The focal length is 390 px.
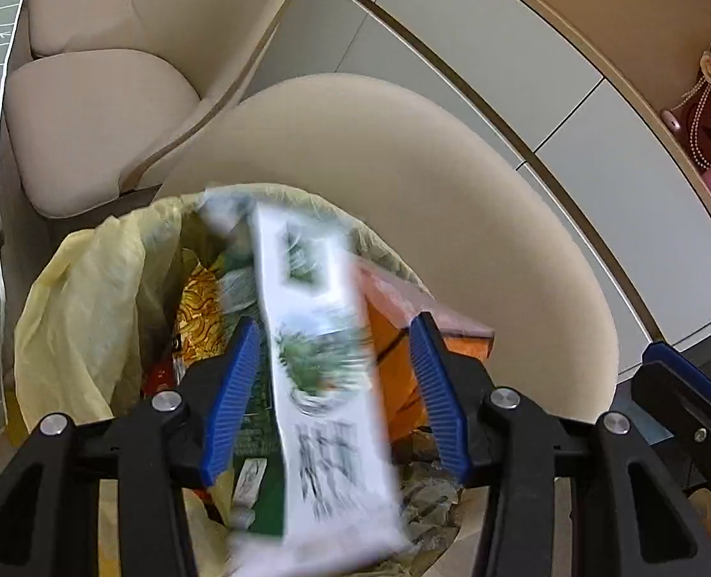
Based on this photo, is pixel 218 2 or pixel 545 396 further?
pixel 218 2

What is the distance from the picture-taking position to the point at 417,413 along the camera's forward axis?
0.199 m

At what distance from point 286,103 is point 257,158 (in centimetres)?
4.0

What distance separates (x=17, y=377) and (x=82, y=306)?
0.094 meters

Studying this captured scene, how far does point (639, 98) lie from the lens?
1.328 ft

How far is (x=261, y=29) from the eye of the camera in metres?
0.544

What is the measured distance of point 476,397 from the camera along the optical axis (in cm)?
8.3

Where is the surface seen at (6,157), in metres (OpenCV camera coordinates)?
(-0.793, -0.263, 0.587)

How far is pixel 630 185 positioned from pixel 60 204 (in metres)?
0.934

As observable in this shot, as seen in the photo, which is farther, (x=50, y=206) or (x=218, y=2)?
(x=218, y=2)

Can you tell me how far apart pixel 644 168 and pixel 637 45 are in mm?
360

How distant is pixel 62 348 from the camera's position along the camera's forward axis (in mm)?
109

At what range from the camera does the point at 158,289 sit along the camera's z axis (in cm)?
16.5

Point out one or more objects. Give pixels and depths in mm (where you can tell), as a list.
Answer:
- orange packet (401,335)
- yellow bag (82,310): 115 mm

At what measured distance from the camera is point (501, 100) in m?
0.551

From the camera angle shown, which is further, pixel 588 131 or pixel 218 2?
pixel 218 2

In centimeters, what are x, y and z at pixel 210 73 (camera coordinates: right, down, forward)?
(-29.7, -43.4, 67.7)

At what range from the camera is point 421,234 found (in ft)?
0.804
